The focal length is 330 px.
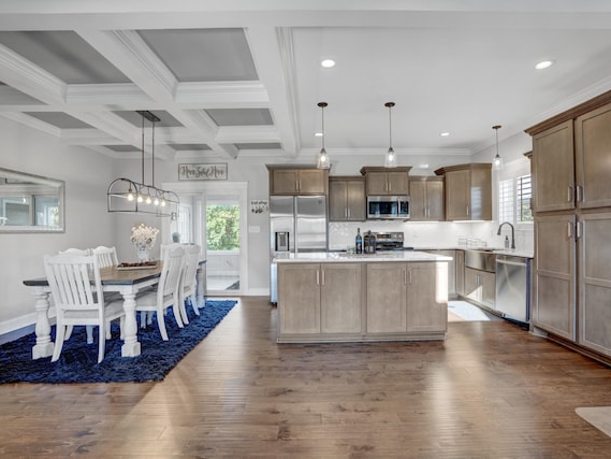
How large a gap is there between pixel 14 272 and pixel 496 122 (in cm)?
668

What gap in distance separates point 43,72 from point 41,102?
54 cm

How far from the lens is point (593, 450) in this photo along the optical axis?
1738 millimetres

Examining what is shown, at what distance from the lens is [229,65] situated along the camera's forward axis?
3068 millimetres

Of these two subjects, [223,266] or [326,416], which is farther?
[223,266]

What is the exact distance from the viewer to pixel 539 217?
348 centimetres

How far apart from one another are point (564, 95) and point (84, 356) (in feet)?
19.1

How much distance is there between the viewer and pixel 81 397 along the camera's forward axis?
248 centimetres

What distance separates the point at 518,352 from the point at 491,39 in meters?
2.86

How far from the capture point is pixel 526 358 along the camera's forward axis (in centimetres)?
299

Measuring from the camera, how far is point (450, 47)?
108 inches

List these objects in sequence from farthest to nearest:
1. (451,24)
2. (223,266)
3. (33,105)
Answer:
(223,266)
(33,105)
(451,24)

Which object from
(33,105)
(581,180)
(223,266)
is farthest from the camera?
(223,266)

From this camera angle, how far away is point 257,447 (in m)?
1.86

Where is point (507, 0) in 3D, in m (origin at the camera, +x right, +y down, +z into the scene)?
(1.24, -1.40, 1.97)

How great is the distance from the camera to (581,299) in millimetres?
2920

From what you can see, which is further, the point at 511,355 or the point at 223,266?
the point at 223,266

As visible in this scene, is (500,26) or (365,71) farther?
(365,71)

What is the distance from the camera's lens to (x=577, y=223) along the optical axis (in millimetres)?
2973

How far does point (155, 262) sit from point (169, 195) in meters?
2.23

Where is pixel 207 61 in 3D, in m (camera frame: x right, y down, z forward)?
(-0.88, -1.51, 3.02)

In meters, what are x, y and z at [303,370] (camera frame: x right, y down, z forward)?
(-0.01, 1.22, 2.85)

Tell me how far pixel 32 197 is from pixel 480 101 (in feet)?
19.1
